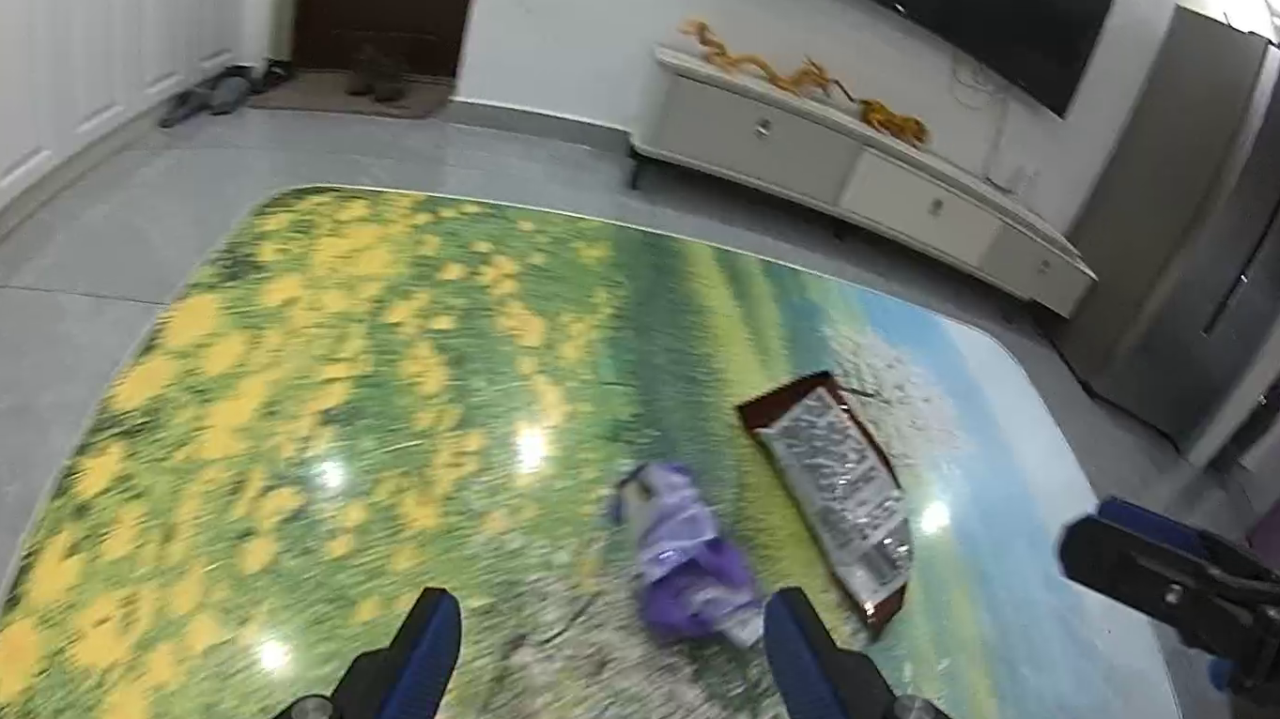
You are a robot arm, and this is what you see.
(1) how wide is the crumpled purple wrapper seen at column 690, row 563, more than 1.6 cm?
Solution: yes
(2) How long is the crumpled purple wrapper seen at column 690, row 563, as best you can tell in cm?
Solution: 5.7
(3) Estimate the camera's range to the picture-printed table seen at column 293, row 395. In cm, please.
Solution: 20.4
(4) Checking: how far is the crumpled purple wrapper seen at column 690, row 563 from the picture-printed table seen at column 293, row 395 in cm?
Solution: 16.4
